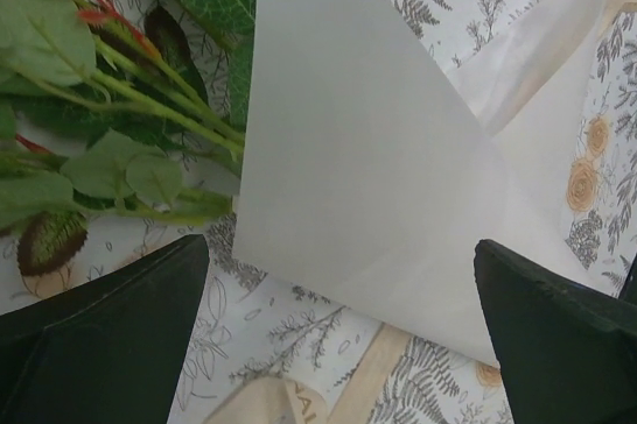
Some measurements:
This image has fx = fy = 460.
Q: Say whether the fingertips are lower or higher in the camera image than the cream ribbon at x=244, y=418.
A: In the camera image, the fingertips appear higher than the cream ribbon at x=244, y=418.
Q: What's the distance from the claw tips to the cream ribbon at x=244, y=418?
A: The cream ribbon at x=244, y=418 is 0.133 metres away.
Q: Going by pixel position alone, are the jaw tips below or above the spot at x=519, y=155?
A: The jaw tips appear below the spot at x=519, y=155 in the picture.
